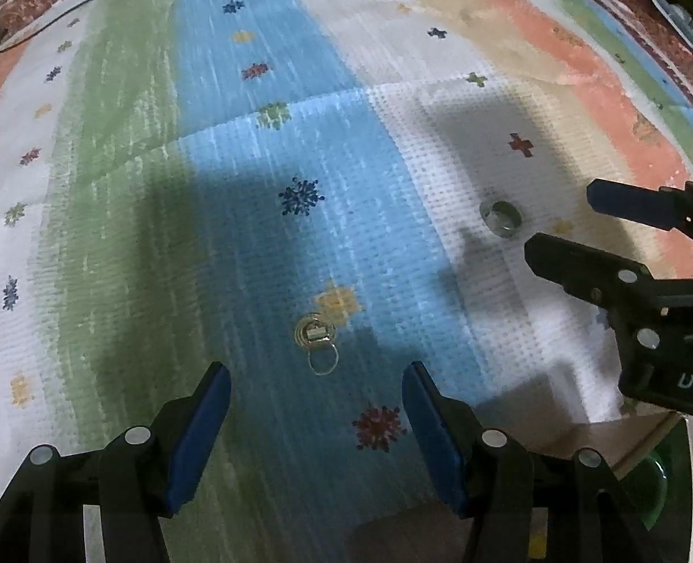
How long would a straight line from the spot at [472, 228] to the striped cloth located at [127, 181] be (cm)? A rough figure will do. 19
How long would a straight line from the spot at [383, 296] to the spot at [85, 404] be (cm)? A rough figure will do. 15
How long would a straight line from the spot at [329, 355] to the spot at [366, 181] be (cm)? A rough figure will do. 9
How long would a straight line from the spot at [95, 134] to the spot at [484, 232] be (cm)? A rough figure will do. 25
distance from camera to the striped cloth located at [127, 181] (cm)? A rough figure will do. 17
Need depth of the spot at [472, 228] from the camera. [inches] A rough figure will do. 7
